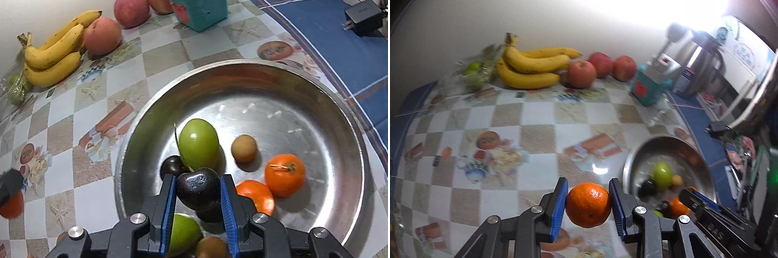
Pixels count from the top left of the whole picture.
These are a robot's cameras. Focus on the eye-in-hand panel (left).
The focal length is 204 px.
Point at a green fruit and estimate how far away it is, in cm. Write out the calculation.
Pixel: (198, 144)
Edges: (178, 145), (218, 142)
Span in the image = √((218 − 178)² + (145 − 142)²) = 40 px
Physical span ≈ 3.6 cm
Distance from the camera = focal length × physical span ÷ span in the image = 204 × 3.6 ÷ 40 = 18.4 cm
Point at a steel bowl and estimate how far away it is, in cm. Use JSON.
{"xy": [343, 113], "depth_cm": 15.7}
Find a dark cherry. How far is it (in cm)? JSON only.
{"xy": [197, 188], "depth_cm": 11.3}
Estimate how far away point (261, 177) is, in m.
0.184
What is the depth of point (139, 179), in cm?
19.5
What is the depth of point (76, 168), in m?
0.237
